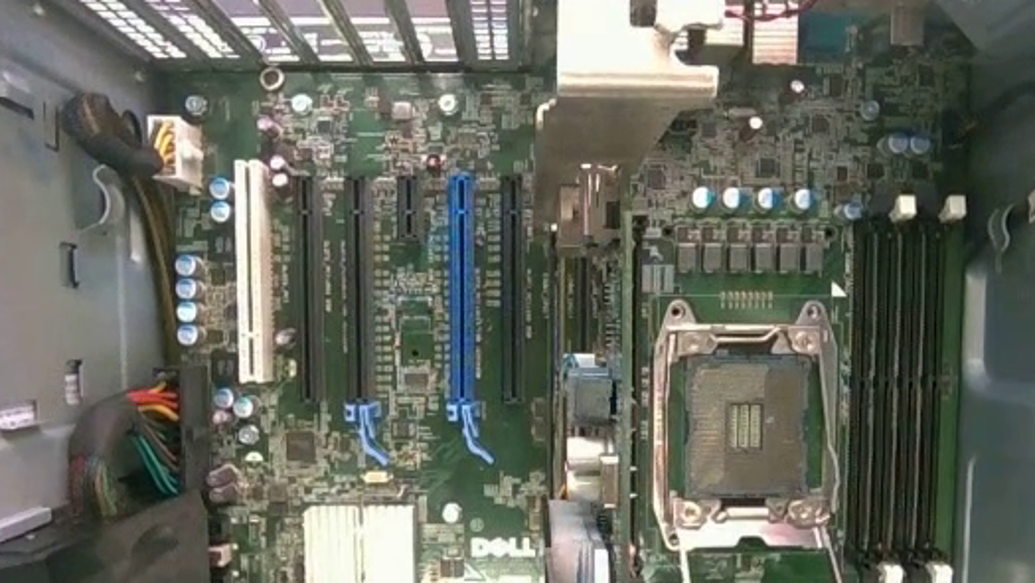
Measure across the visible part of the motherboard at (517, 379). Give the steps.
True size ≈ 30.3 cm
Opposite edges: (219, 388), (957, 366)
Size in the image = √((957 - 219)² + (388 - 366)²) = 738 px
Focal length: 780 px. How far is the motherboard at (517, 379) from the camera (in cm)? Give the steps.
Distance from the camera = focal length × true size / size in the image = 780 × 30.3 / 738 = 32.0 cm
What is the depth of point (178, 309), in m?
0.305
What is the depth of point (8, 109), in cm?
22.3
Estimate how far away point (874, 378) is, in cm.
32.0
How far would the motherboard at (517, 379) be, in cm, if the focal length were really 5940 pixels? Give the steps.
Distance from the camera = focal length × true size / size in the image = 5940 × 30.3 / 738 = 243.9 cm
